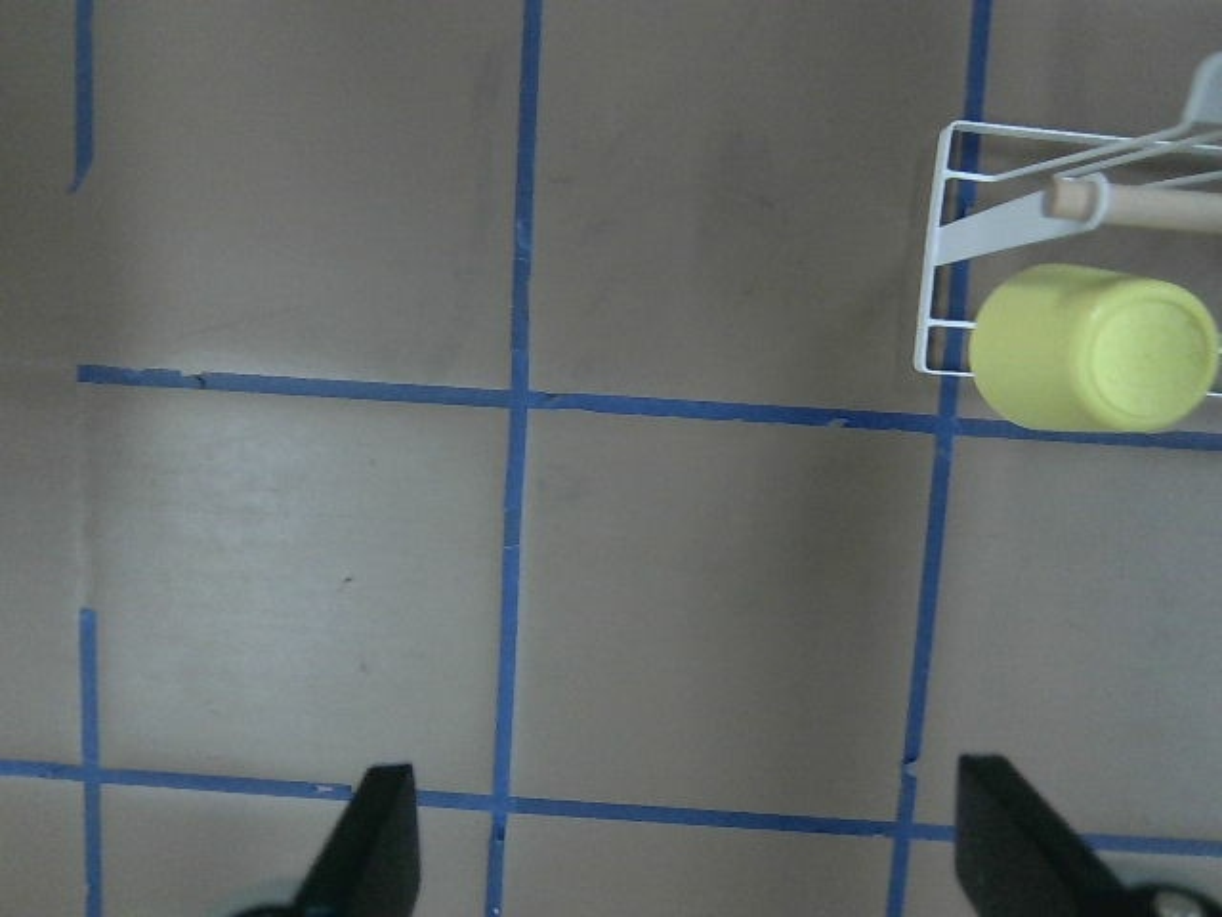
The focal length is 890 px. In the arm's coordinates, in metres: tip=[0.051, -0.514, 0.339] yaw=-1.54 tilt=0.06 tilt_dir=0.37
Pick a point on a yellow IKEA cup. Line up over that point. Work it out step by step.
Yellow IKEA cup: pixel (1075, 348)
Where the gripper would land: (650, 527)
Offset right in the picture ≈ 0.161 m
Offset up in the picture ≈ 0.086 m
Picture right, in the arm's axes = (cos(yaw), sin(yaw)) = (cos(-1.54), sin(-1.54)) = (0.031, -1.000)
Picture up, in the arm's axes = (-sin(yaw), cos(yaw)) = (1.000, 0.031)
Move = offset right * picture right + offset up * picture up = 0.161 * (0.031, -1.000) + 0.086 * (1.000, 0.031) = (0.091, -0.158) m
New position = tip + move = (0.051, -0.514) + (0.091, -0.158) = (0.142, -0.672) m
Distance to move = sqrt(0.091^2 + (-0.158)^2) = 0.182 m
Lined up before the move (within 0.02 m)? 0.182 >= 0.02, so no
